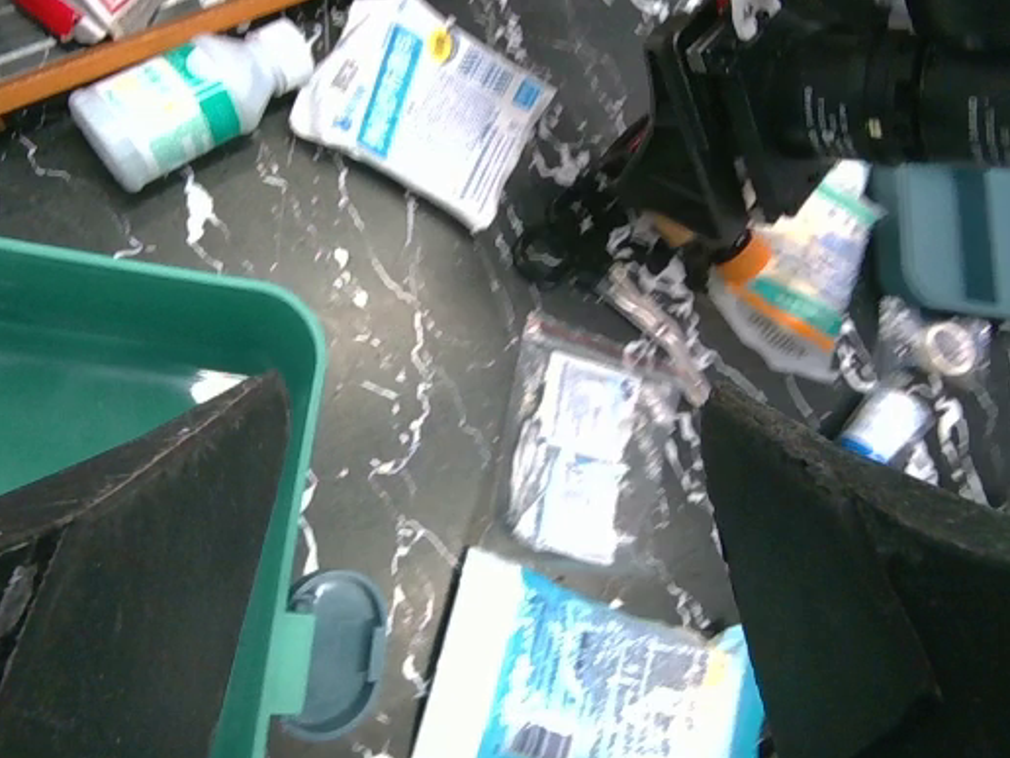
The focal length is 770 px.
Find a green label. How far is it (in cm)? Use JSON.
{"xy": [214, 102], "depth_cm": 32.2}
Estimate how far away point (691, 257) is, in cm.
43.4
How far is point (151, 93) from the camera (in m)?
0.311
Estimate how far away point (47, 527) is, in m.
0.076
